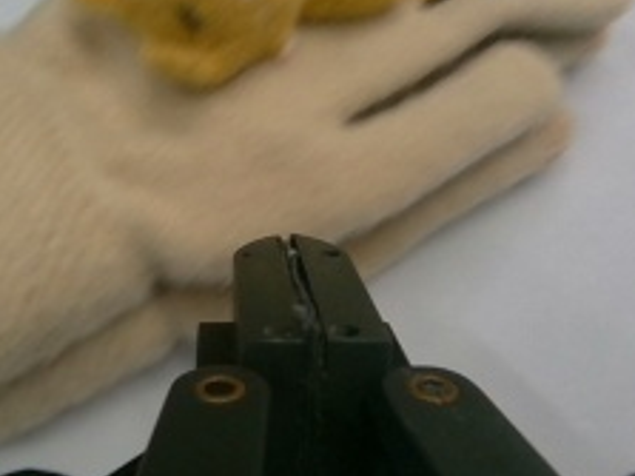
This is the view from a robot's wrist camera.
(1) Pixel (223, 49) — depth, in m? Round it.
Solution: 0.14
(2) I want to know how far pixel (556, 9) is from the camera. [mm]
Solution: 169
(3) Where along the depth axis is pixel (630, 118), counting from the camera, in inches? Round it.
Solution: 7
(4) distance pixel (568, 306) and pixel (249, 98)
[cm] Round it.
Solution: 9
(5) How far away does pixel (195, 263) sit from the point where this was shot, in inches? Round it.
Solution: 5
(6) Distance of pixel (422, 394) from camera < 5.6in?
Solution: Yes
